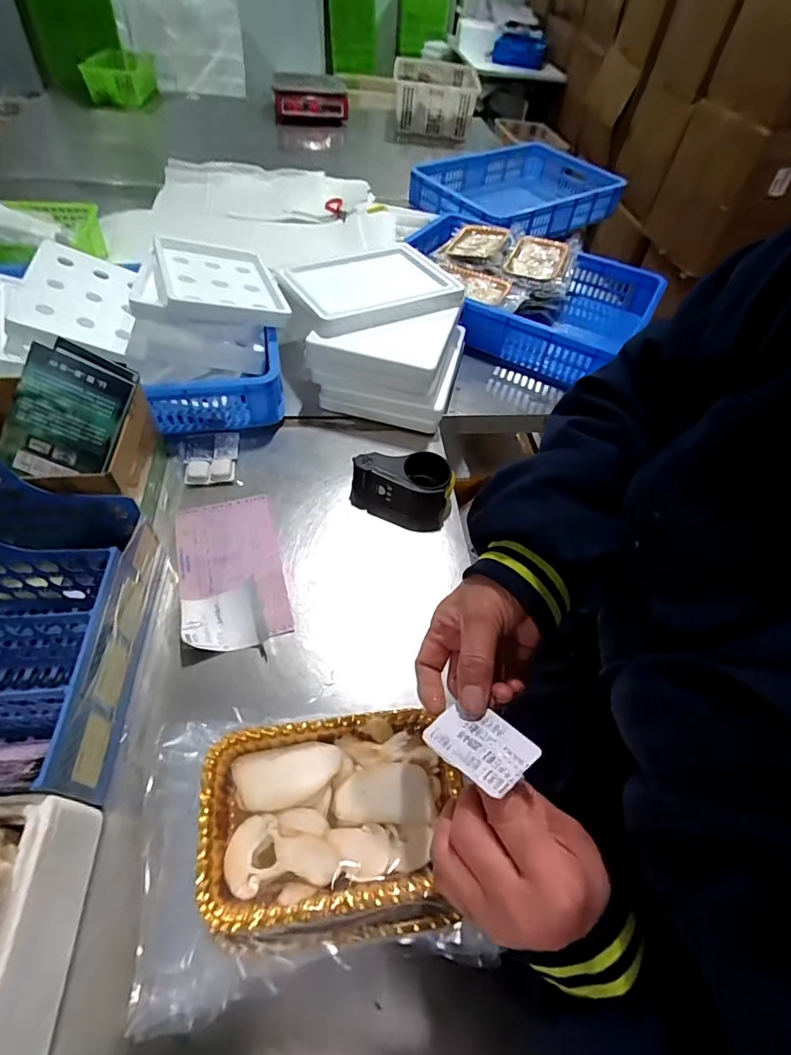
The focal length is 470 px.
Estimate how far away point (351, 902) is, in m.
0.333
